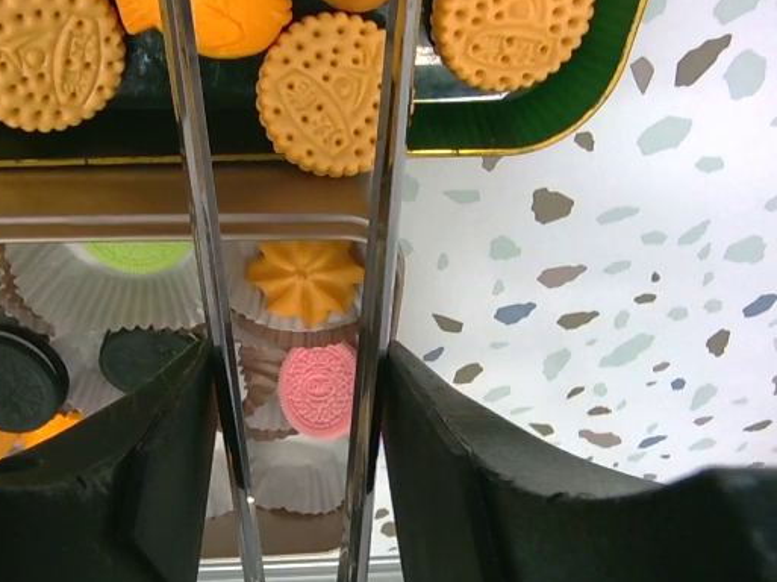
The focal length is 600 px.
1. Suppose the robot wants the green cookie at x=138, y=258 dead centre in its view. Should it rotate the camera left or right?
left
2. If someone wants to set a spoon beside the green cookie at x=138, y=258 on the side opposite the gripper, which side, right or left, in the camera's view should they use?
left
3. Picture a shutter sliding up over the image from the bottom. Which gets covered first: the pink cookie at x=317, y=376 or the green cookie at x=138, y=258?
the pink cookie
